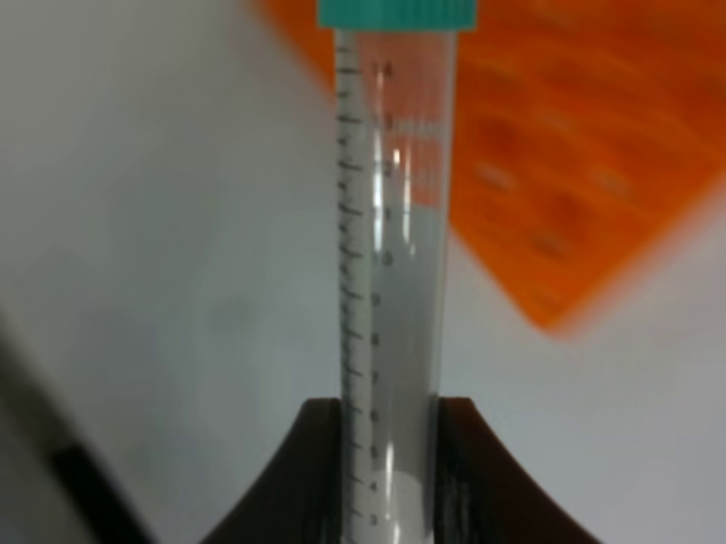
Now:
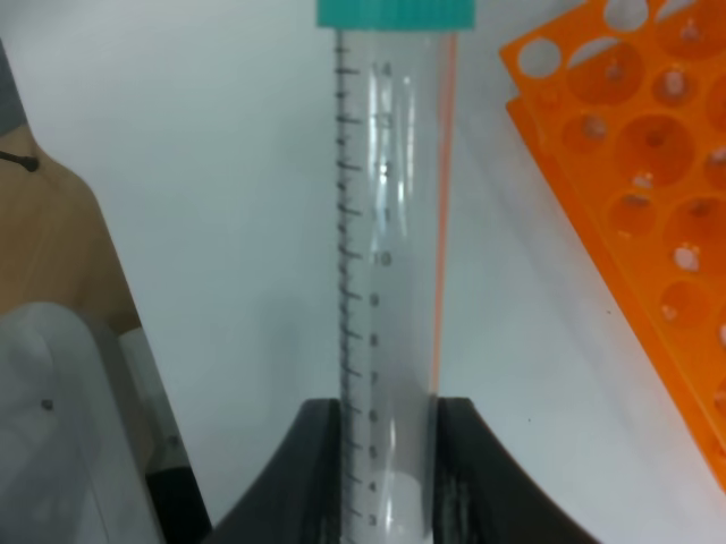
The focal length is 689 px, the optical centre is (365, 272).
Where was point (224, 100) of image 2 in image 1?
out of view
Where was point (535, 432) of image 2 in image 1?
[295, 295]
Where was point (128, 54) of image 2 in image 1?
out of view
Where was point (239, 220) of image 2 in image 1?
out of view
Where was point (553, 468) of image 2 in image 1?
[317, 321]
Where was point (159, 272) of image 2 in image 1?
out of view
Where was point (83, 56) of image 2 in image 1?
out of view
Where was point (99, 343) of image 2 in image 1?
out of view
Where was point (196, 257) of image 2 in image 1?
out of view
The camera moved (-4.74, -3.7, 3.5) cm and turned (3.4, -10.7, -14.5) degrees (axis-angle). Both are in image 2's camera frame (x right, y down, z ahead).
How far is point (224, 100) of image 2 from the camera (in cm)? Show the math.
In image 1: out of view, so can't triangulate
Estimated depth: about 31.3 cm
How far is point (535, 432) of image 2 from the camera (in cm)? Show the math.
In image 1: (295, 295)
Lens distortion: small
Corrected for the turn = (295, 295) rotated by (-3.4, 10.7, 14.5) degrees = (414, 334)
Disparity in x = 414 - 535 = -121 px
Pixels from centre = 414 - 365 = 49 px
Depth = (focal length * move right - pixels from centre * move ahead) / disparity = (689 * (-4.74) - 49 * 3.5) / (-121) = (-3265.86 - 171.5) / (-121) = -3437.36 / (-121) = 28.4 cm
